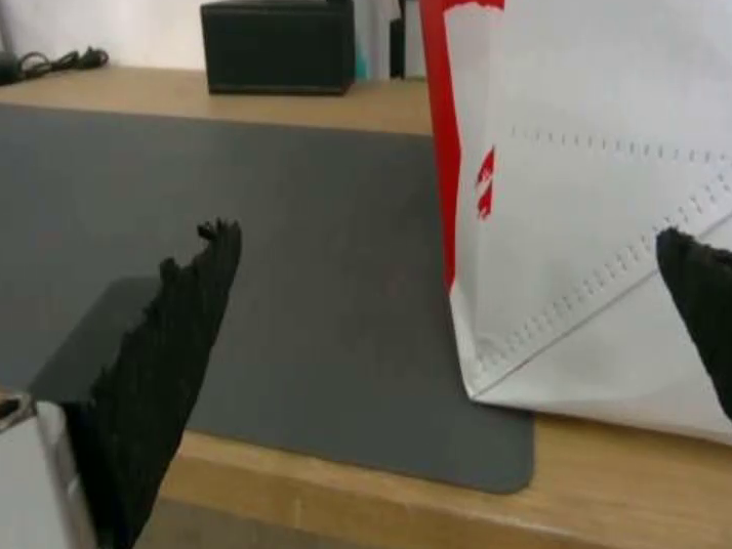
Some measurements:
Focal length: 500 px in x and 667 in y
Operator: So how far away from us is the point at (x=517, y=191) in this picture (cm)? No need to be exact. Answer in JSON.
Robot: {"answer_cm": 20}
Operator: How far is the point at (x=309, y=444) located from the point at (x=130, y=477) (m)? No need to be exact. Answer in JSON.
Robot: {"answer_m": 0.15}
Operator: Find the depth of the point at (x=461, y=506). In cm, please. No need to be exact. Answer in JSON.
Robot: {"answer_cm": 21}
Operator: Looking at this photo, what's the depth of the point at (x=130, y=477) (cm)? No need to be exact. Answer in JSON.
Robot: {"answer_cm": 8}
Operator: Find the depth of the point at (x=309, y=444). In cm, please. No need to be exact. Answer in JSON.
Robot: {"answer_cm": 23}
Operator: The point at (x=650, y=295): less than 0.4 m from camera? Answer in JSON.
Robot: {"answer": true}
